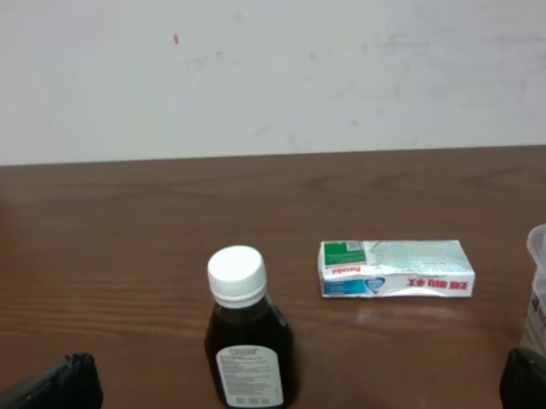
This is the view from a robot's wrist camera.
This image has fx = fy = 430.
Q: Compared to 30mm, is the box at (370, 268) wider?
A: Yes.
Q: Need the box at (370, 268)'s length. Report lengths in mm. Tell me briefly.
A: Roughly 119mm.
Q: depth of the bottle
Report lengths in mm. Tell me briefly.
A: 232mm.
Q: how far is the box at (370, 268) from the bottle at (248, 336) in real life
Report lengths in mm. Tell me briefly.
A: Just about 136mm.
